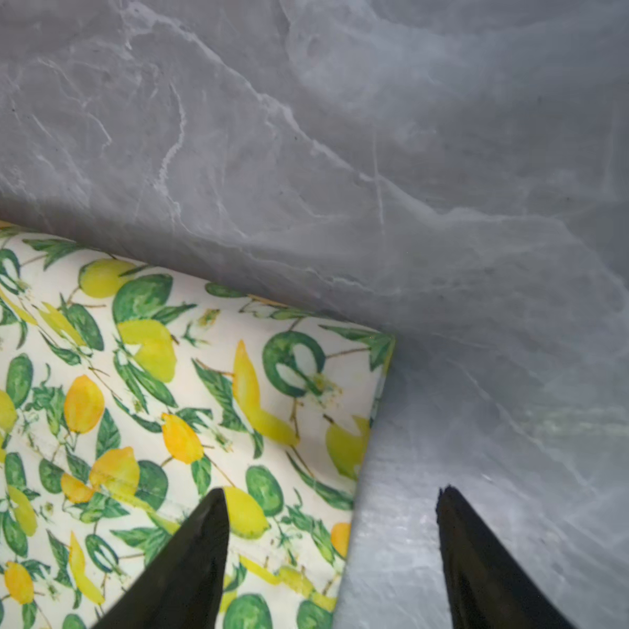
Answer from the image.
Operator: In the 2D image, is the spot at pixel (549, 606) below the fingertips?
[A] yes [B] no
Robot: A
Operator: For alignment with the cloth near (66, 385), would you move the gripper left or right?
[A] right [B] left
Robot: B
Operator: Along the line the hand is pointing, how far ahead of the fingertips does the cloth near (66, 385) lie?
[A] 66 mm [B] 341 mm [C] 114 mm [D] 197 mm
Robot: A
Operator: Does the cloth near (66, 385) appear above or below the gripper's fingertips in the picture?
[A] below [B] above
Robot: B
